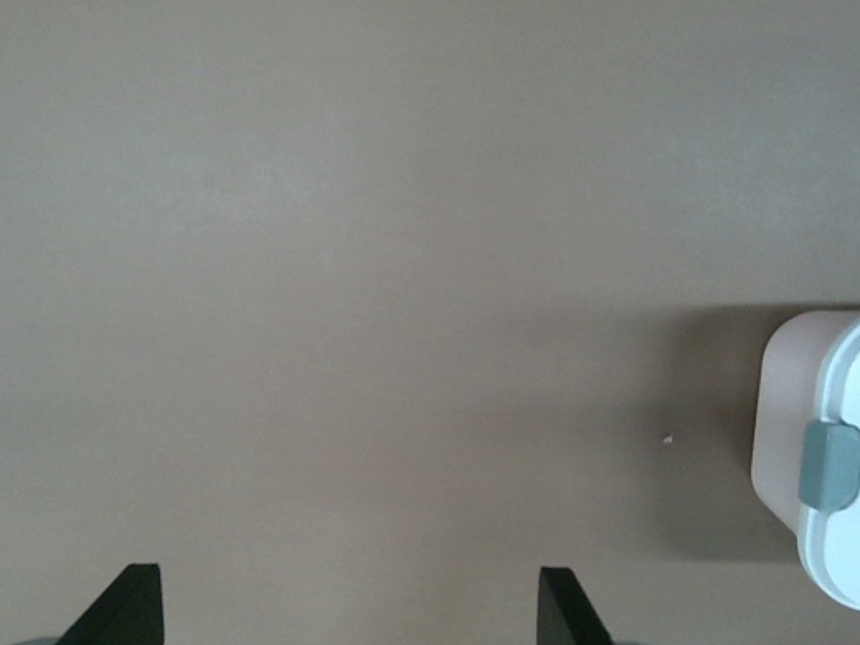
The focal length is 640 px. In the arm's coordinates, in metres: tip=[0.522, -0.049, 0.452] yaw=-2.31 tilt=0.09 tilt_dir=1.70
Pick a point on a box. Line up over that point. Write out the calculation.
Box: pixel (857, 459)
Going straight down, the gripper lands at: (405, 353)
Error right in the picture ≈ 0.323 m
Error up in the picture ≈ -0.060 m
Picture right, in the arm's axes = (cos(yaw), sin(yaw)) = (cos(-2.31), sin(-2.31)) = (-0.674, -0.739)
Picture up, in the arm's axes = (-sin(yaw), cos(yaw)) = (0.739, -0.674)
Move = error right × picture right + error up × picture up = 0.323 × (-0.674, -0.739) + (-0.060) × (0.739, -0.674) = (-0.262, -0.198) m
Target = tip + move = (0.522, -0.049) + (-0.262, -0.198) = (0.260, -0.247) m
Length of the move = √((-0.262)² + (-0.198)²) = 0.328 m
Lined up before the move (within 0.02 m)? 0.328 ≥ 0.02, so no
